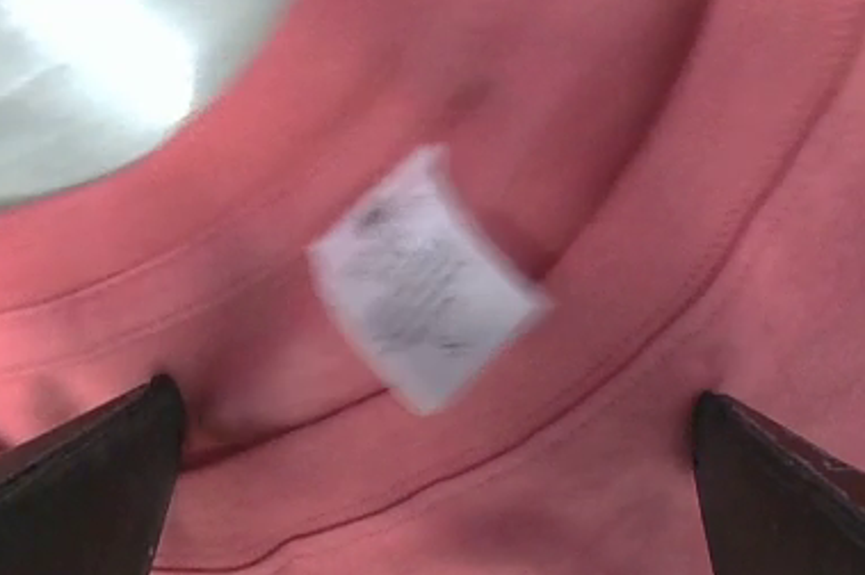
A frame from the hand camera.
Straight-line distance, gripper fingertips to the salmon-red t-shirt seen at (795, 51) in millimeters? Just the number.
78
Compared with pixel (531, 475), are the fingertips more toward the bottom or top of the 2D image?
top
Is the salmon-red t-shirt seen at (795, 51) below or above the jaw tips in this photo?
above
